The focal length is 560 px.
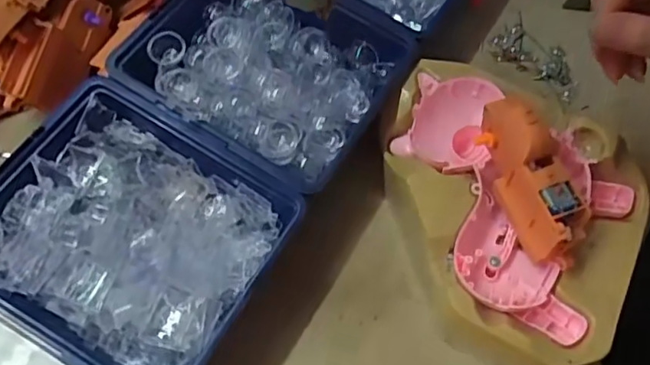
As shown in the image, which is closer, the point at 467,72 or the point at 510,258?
the point at 510,258

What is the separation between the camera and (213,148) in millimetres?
354

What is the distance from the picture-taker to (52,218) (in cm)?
34.1

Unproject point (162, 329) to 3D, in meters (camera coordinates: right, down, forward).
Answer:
(-0.088, 0.081, 0.319)

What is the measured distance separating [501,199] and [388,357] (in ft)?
0.40

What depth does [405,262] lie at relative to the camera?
37.4 centimetres

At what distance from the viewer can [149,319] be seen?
32.1 cm

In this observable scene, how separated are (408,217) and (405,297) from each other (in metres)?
0.05

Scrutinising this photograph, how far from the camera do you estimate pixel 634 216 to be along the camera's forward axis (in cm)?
34.9

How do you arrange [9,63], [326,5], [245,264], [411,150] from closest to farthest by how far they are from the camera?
1. [326,5]
2. [245,264]
3. [411,150]
4. [9,63]

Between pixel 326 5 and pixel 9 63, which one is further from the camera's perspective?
pixel 9 63

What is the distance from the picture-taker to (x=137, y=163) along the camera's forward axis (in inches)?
14.50

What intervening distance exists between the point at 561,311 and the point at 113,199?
0.28 metres

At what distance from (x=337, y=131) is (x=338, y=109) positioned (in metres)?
0.02

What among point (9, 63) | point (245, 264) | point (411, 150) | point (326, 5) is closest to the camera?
point (326, 5)

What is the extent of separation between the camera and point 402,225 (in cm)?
38.4

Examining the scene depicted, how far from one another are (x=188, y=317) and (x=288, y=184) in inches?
3.75

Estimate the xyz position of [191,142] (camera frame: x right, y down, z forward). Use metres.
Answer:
(-0.083, -0.025, 0.356)

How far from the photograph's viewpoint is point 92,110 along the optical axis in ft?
1.19

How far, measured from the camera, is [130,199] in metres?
0.36

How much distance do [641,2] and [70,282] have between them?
1.116ft

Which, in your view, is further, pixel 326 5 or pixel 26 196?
pixel 26 196

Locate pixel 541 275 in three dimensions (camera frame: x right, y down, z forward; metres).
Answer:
(0.129, 0.056, 0.332)
